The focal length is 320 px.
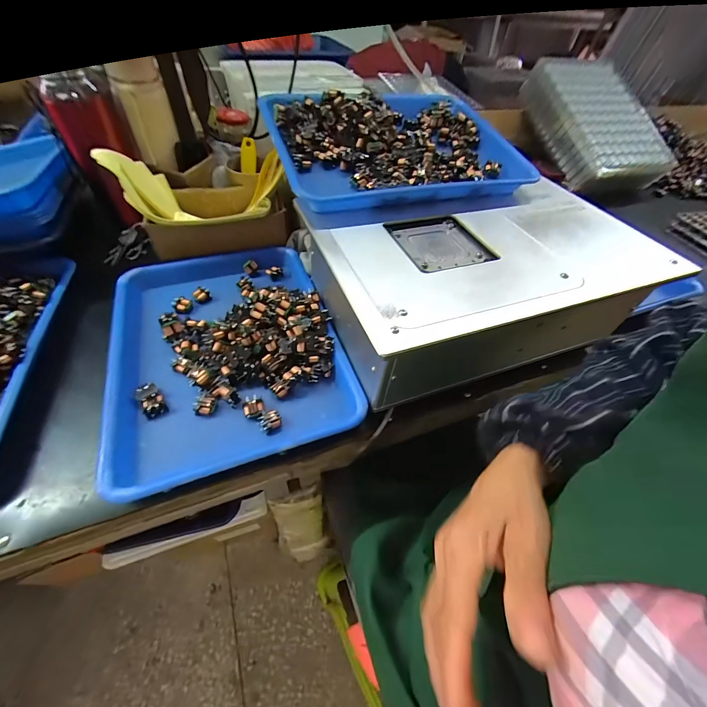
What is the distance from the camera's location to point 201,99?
0.555 meters

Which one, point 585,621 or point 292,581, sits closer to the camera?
point 585,621

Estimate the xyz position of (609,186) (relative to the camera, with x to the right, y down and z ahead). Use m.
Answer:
(0.589, -0.383, 0.724)

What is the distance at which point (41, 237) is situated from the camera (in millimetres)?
441

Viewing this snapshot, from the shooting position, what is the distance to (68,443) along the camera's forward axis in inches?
12.45

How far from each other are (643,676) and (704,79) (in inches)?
62.74

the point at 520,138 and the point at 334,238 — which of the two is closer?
the point at 334,238

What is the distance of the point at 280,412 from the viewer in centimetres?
34.3

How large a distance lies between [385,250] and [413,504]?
30.7cm

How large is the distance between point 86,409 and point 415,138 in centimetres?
53.2

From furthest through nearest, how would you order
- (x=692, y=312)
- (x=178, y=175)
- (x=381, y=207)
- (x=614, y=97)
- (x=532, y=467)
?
(x=614, y=97) → (x=178, y=175) → (x=381, y=207) → (x=692, y=312) → (x=532, y=467)

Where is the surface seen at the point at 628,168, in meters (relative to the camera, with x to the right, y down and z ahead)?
(0.621, -0.417, 0.710)

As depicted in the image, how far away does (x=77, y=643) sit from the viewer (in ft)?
2.408

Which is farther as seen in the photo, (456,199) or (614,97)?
(614,97)

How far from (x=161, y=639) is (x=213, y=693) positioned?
16.9 cm

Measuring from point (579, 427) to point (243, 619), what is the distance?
0.938m

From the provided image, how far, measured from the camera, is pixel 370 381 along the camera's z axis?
0.331m

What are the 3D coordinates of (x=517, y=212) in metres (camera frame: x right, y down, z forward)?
(0.208, -0.179, 0.400)

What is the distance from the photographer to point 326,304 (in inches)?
16.12

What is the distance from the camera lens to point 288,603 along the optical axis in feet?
2.634

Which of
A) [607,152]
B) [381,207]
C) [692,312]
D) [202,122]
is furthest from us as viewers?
[607,152]

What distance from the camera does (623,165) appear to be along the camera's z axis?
700mm

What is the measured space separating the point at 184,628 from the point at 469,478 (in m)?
0.825
